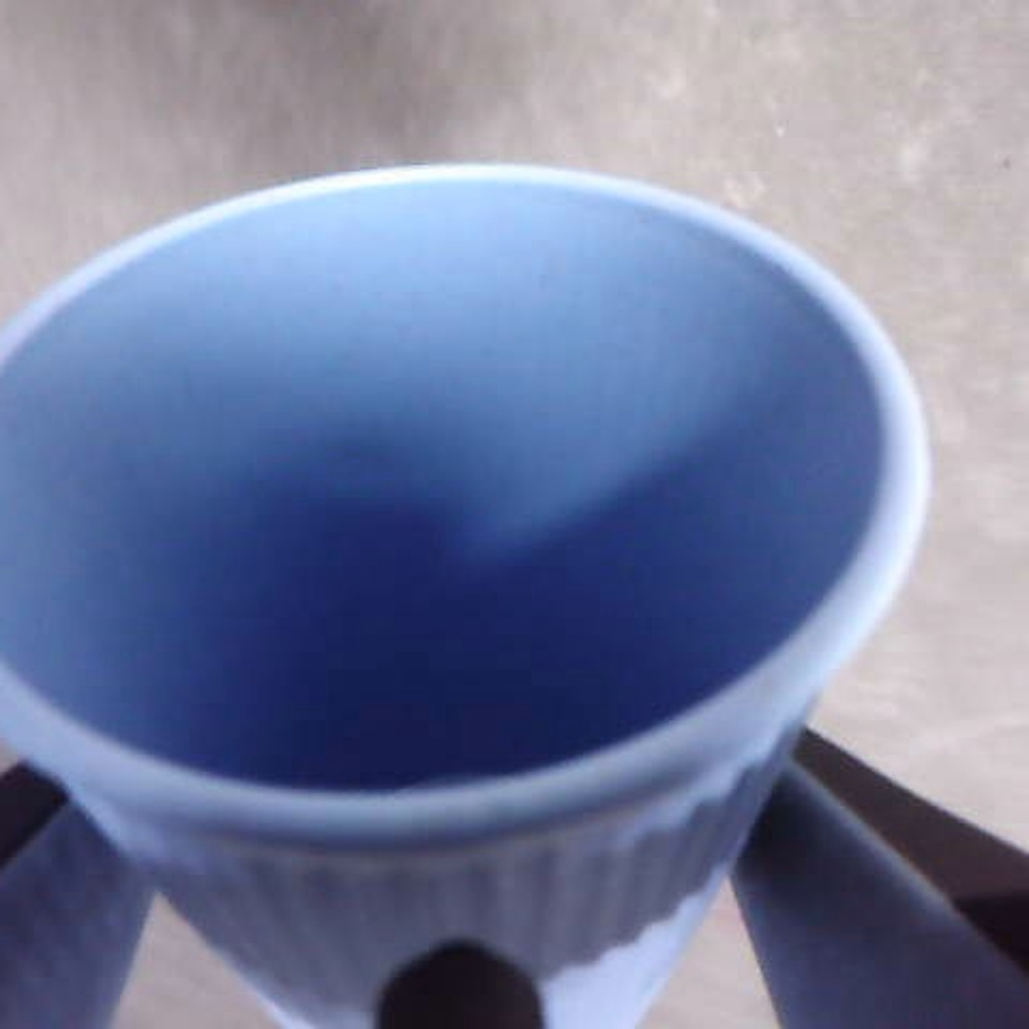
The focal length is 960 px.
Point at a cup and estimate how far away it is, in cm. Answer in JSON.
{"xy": [416, 537], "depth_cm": 12.9}
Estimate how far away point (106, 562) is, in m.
0.096
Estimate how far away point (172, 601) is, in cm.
10.8
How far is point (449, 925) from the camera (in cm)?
6.6
